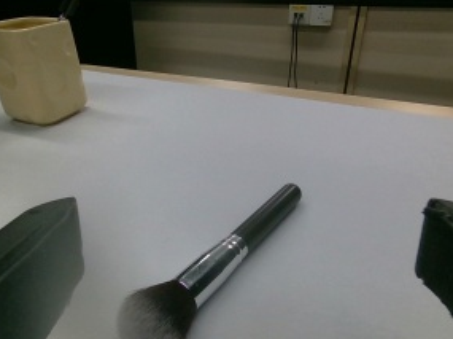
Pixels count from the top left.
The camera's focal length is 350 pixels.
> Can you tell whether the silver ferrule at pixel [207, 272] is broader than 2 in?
No
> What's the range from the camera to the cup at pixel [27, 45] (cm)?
About 36.1 cm
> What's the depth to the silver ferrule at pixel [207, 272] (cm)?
About 19.4 cm
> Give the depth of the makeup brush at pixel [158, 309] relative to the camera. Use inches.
About 6.5 in
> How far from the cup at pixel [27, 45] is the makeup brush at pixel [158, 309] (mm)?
About 333 mm
